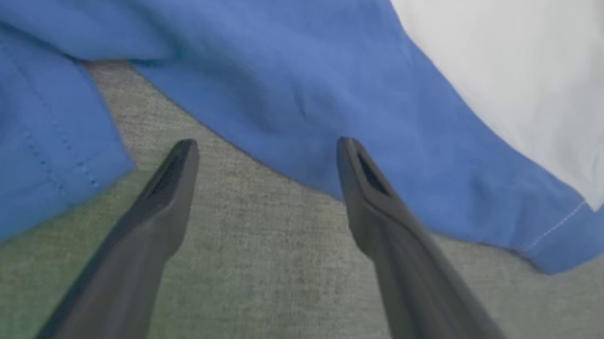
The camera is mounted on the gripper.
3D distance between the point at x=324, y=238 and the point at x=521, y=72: 14.2 cm
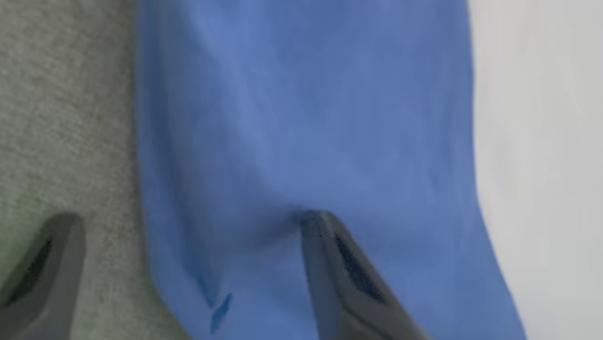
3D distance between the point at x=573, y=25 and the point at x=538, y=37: 2.0 cm
